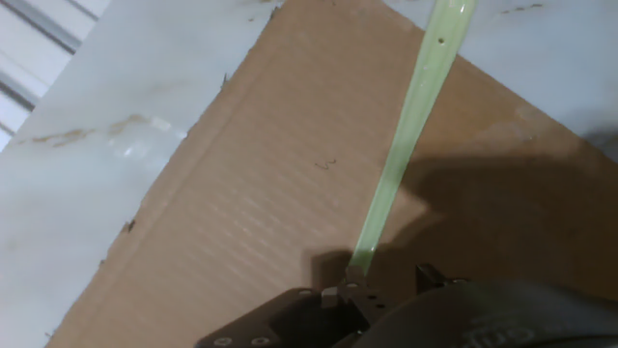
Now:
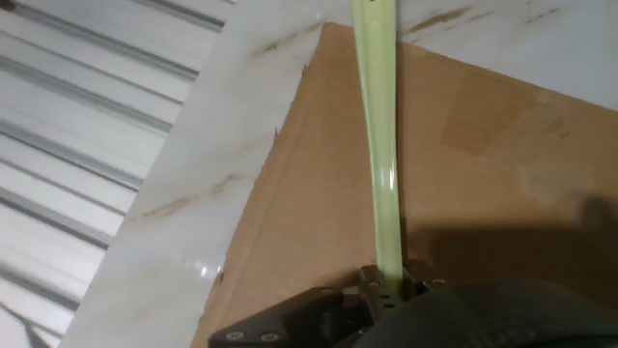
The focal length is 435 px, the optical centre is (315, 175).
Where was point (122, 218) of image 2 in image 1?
[9, 139]
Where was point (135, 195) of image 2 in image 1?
[28, 115]
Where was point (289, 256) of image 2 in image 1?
[180, 218]
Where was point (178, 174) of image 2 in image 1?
[77, 102]
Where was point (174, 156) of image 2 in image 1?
[76, 80]
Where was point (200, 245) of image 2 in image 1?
[89, 185]
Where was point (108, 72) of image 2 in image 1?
out of view
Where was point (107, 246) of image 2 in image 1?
out of view
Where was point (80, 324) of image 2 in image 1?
out of view
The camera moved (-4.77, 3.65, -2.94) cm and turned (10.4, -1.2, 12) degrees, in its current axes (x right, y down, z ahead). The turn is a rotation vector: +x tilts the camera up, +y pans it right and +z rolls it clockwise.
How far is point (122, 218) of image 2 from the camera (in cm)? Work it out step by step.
Same point in image 1: (9, 139)
Lens distortion: small
Without the rotation = (9, 139) rotated by (-10.4, 1.2, -12) degrees = (25, 281)
Disparity in x = 25 − 122 = -97 px
Pixels from centre = 25 − 315 = -290 px
Depth = (focal length × move right − pixels from centre × move ahead) ÷ disparity = (435 × (-4.77) − (-290) × (-2.94)) ÷ (-97) = (-2074.95 − 852.6) ÷ (-97) = -2927.55 ÷ (-97) = 30.2 cm
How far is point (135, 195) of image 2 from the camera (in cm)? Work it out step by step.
Same point in image 1: (28, 115)
Lens distortion: small
Without the rotation = (28, 115) rotated by (-10.4, 1.2, -12) degrees = (42, 253)
Disparity in x = 42 − 135 = -93 px
Pixels from centre = 42 − 315 = -273 px
Depth = (focal length × move right − pixels from centre × move ahead) ÷ disparity = (435 × (-4.77) − (-273) × (-2.94)) ÷ (-93) = (-2074.95 − 802.62) ÷ (-93) = -2877.57 ÷ (-93) = 30.9 cm
